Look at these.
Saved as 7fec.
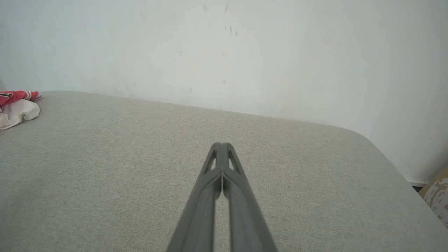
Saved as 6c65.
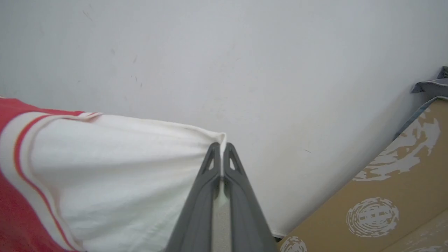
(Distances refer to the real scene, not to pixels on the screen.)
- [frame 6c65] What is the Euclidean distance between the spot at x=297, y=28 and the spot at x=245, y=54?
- 149 mm
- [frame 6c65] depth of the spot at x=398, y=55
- 392 mm
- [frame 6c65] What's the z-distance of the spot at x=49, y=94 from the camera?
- 542 mm
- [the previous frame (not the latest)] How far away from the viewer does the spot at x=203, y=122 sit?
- 437 mm
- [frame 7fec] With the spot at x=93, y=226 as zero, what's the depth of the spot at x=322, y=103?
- 373 mm
